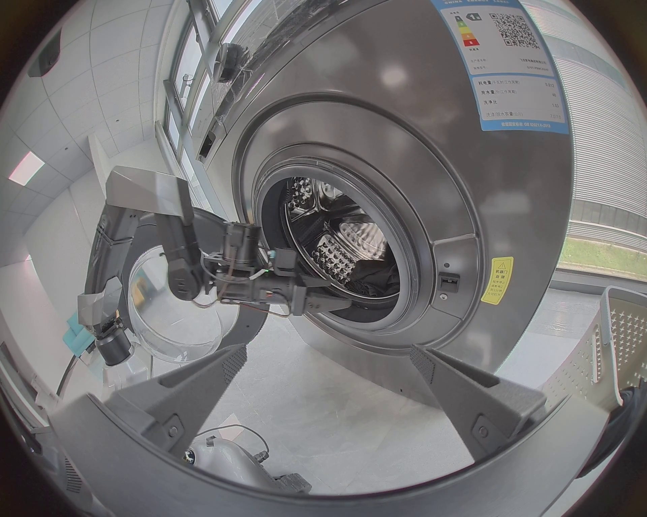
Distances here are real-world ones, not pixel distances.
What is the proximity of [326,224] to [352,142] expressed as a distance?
49.2cm

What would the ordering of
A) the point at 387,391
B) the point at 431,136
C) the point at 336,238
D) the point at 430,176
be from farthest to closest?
the point at 336,238, the point at 387,391, the point at 430,176, the point at 431,136

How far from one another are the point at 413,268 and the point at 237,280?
23.3cm

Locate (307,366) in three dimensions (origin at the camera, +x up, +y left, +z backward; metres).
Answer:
(-0.417, 0.062, -0.612)

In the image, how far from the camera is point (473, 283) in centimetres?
13.5

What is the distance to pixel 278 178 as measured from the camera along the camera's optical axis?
0.229 metres

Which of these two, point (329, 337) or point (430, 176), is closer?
point (430, 176)

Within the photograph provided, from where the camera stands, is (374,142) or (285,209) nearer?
(374,142)

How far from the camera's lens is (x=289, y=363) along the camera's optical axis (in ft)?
2.119

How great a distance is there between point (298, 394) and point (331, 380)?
13.2cm

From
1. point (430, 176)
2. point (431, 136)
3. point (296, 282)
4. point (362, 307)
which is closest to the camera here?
point (431, 136)

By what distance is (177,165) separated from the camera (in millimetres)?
2572

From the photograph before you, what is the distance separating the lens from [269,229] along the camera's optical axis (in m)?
0.363

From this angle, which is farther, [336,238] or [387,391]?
[336,238]

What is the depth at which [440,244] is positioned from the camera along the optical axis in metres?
0.145

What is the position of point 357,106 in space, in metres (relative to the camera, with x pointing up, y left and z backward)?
(0.125, -0.027, -0.114)

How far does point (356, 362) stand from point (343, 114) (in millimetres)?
536

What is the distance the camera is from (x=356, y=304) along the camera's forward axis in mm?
385

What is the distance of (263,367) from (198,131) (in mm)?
843

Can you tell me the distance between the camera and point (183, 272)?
0.205 metres

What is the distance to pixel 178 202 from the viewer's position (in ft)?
0.608

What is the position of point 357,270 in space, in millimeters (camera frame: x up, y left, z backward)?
(-31, -90, -464)

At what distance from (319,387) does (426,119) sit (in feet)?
2.299
